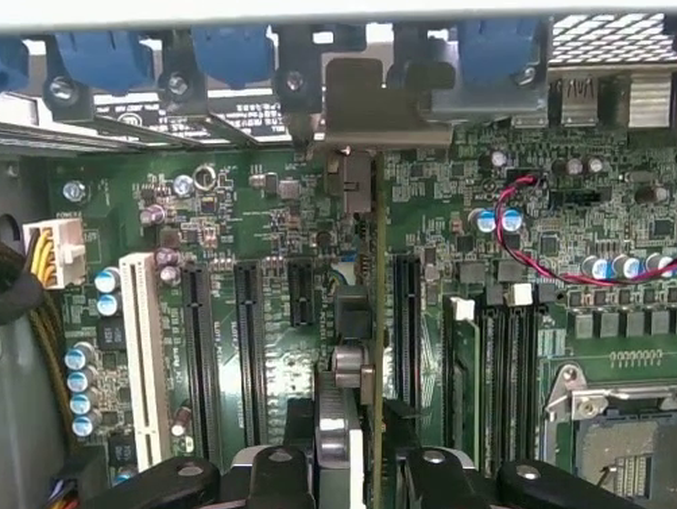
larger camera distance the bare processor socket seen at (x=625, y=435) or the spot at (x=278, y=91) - the bare processor socket seen at (x=625, y=435)
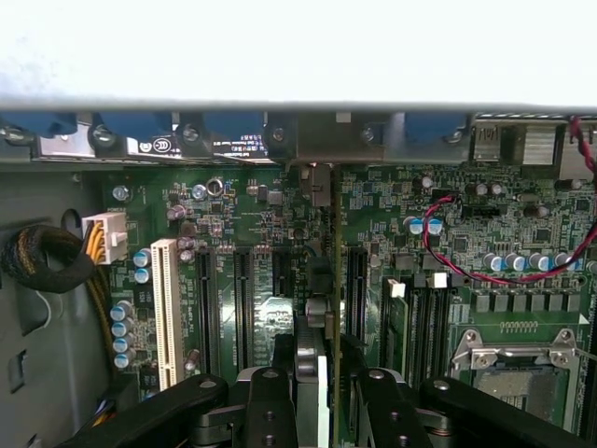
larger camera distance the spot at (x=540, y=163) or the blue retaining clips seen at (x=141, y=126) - the spot at (x=540, y=163)
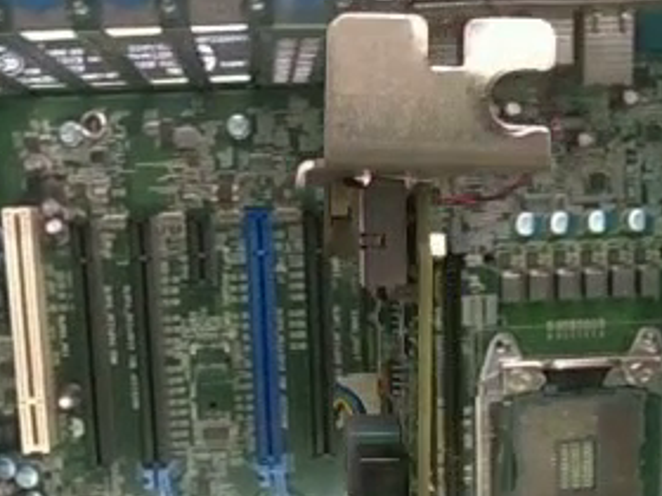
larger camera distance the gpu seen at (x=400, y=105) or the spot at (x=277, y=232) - the spot at (x=277, y=232)
